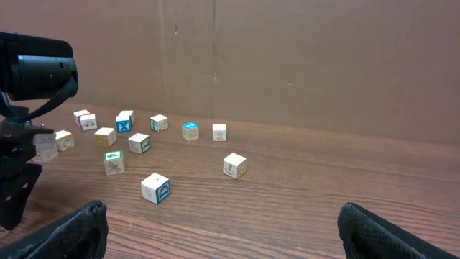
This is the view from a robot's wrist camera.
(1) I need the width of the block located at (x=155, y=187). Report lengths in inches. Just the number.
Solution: 1.8
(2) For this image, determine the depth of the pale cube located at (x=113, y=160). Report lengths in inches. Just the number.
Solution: 15.8
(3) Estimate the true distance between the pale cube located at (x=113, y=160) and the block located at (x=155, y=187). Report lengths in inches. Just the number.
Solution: 4.5
